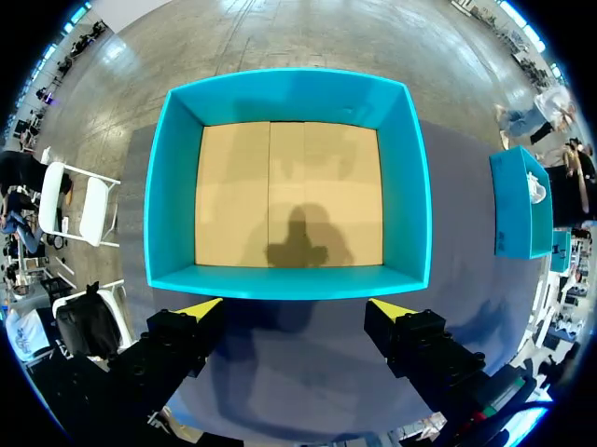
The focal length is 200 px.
Pixel (172, 118) and pixel (134, 224): which is further from the camera?
pixel (134, 224)
Pixel (150, 232) and pixel (304, 102): which is further from the camera?
pixel (304, 102)
How far is pixel (317, 345) from me, looking through this camera in meters? Just the number.
0.345
From the camera, how far is pixel (322, 219) in meters? Just the number.
0.343
Give the depth of pixel (375, 181) relative to the camera. Use meters. Just the number.
0.343
Roughly how far is pixel (150, 232) from pixel (322, 219) in the actual scene in meters? Just the number.
0.274
Quick check: how far is pixel (134, 224) from pixel (375, 181) in meters? Just the number.
0.529
In three-dimensional space, how far apart are pixel (317, 345) and pixel (172, 118) in meters? Just the number.
0.487
